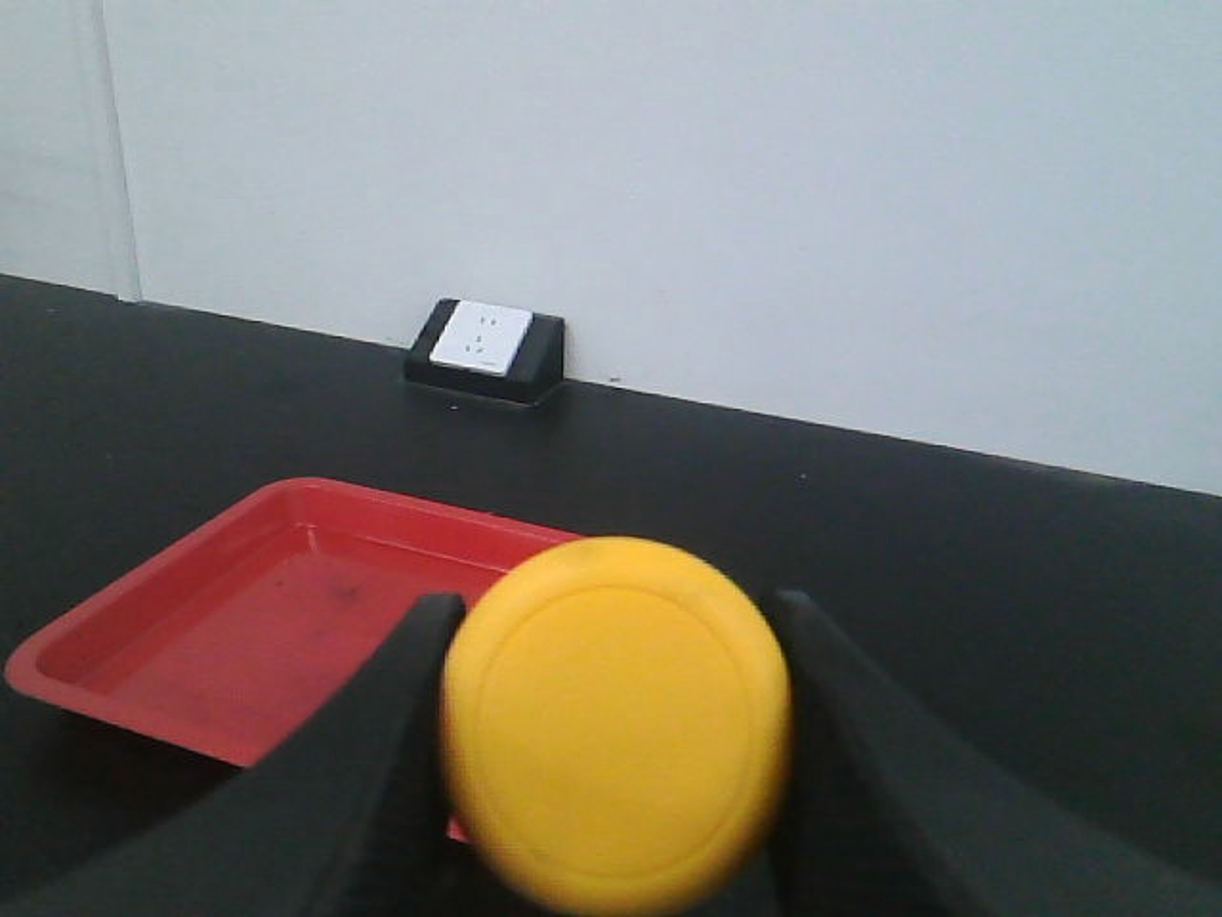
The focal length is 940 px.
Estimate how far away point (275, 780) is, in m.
0.079
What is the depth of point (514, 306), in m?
1.026
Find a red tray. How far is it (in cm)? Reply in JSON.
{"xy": [222, 640], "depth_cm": 57.8}
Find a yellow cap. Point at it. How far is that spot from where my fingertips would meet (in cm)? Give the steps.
Where the fingertips would meet: pixel (608, 664), depth ≈ 12.0 cm
Yellow cap: pixel (617, 682), depth ≈ 9.4 cm
Ahead = object depth − fingertip depth = 9.4 − 12.0 = -2.6 cm
Right of the fingertips ≈ 0.1 cm
Down from the fingertips ≈ -0.5 cm
Distance = √(ahead² + right² + down²) = √((-2.6)² + 0.1² + (-0.5)²) = 2.6 cm
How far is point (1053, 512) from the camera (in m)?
0.805
